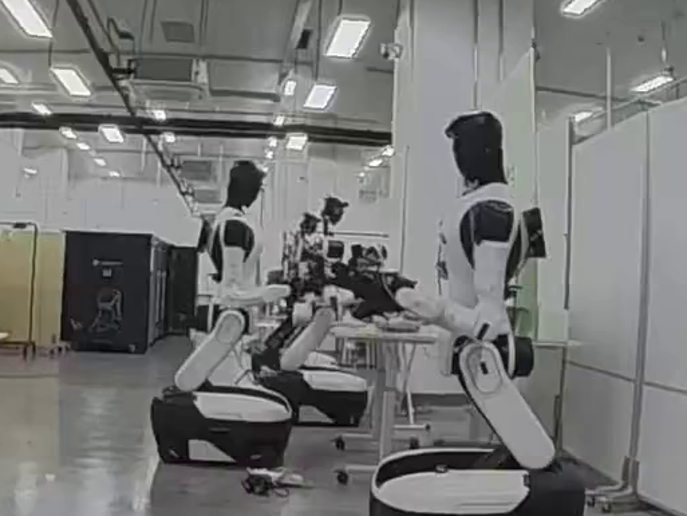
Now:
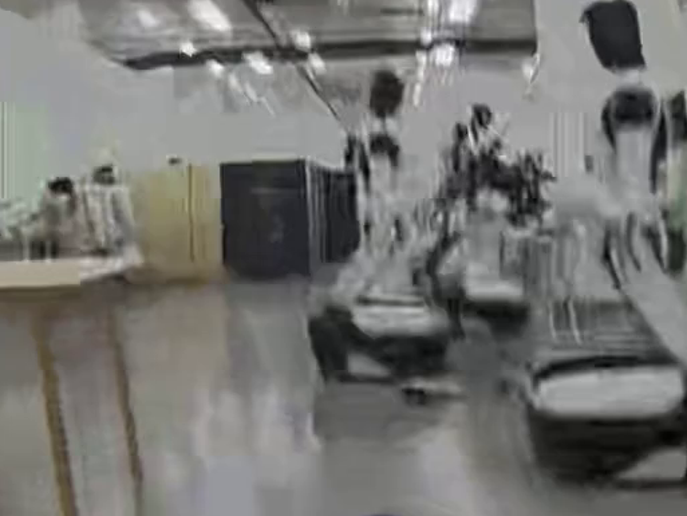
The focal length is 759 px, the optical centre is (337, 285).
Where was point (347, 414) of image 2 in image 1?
[185, 499]
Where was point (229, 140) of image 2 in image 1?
[75, 208]
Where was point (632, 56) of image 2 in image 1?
[494, 171]
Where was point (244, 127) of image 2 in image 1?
[90, 197]
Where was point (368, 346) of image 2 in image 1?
[210, 431]
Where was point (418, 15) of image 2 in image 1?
[274, 100]
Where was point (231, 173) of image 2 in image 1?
[75, 243]
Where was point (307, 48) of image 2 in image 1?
[161, 123]
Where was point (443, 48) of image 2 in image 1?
[295, 135]
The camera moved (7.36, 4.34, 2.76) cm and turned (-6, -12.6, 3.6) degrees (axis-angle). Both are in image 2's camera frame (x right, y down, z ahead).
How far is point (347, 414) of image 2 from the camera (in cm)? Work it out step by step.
Same point in image 1: (185, 499)
Lens distortion: too large to triangulate
Estimated depth: about 330.1 cm
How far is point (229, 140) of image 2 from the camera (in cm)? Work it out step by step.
Same point in image 1: (75, 208)
Lens distortion: too large to triangulate
Estimated depth: about 811.0 cm
